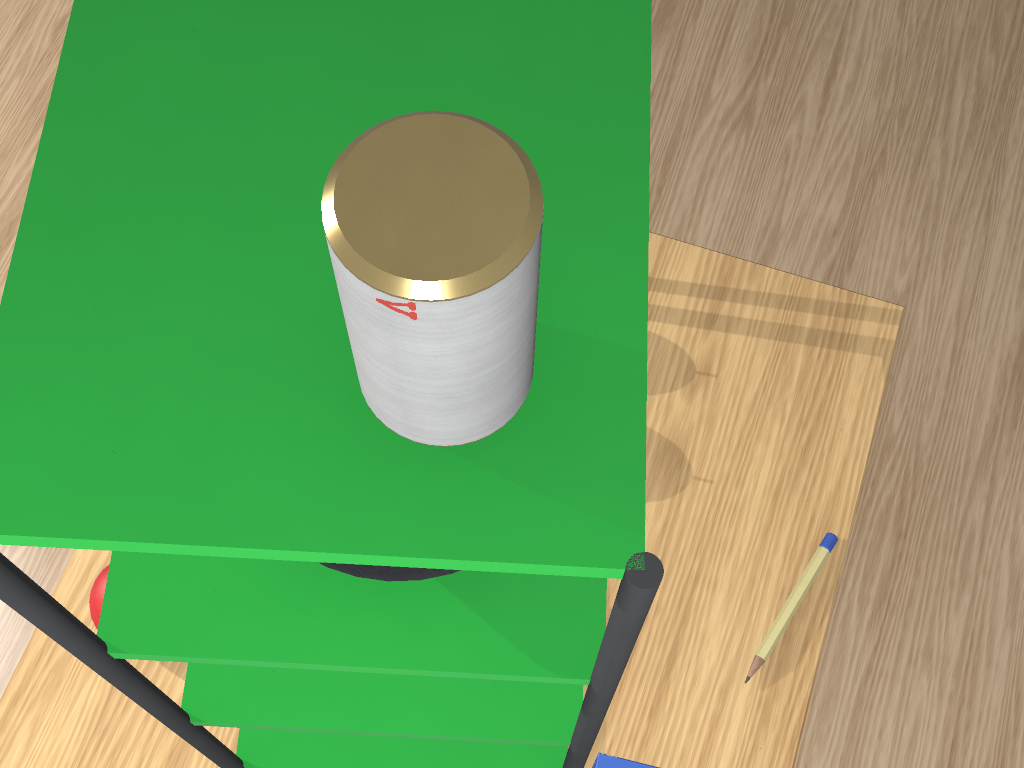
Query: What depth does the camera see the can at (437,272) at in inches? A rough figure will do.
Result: 15
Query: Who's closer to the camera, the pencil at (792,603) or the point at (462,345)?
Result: point at (462,345)
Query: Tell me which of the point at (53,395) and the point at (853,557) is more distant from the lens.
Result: point at (853,557)
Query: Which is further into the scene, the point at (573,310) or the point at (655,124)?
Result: point at (655,124)
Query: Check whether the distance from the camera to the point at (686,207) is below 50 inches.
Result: nope
